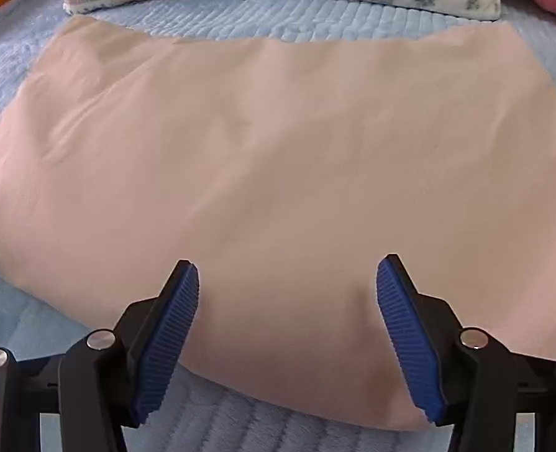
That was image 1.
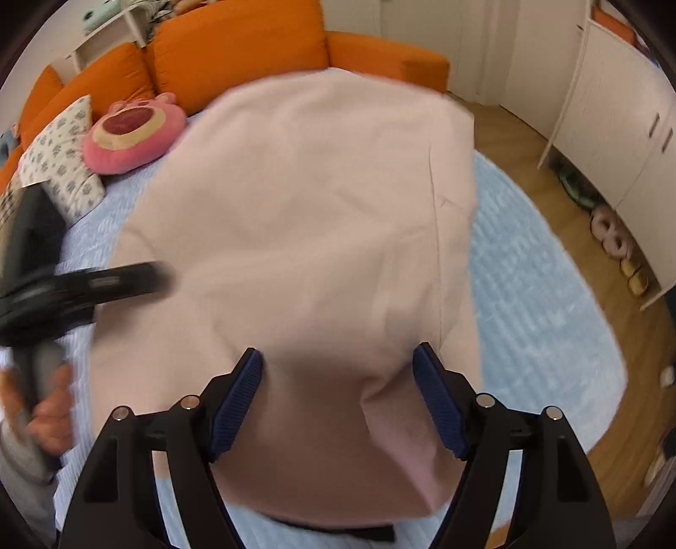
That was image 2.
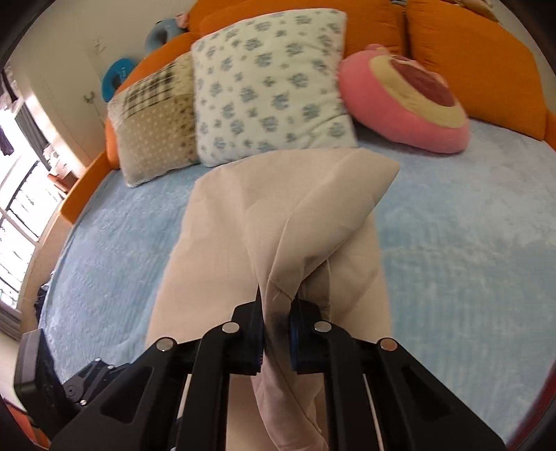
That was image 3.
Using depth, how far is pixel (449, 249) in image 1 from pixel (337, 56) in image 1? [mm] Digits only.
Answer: 167
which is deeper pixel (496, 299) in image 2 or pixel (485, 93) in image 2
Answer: pixel (485, 93) in image 2
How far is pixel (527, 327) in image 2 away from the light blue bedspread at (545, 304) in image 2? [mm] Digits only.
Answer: 47
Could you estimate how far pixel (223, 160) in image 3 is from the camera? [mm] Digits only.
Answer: 510
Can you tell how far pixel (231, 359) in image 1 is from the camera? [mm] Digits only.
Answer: 166
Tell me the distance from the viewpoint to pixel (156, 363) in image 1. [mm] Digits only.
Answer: 82
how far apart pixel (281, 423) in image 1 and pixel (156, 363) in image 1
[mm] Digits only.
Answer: 120
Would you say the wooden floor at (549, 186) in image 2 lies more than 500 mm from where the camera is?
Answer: yes
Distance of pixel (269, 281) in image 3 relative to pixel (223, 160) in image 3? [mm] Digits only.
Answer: 484
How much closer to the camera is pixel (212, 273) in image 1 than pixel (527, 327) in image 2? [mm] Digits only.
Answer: 62
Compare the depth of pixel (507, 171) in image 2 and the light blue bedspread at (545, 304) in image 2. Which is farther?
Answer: pixel (507, 171) in image 2
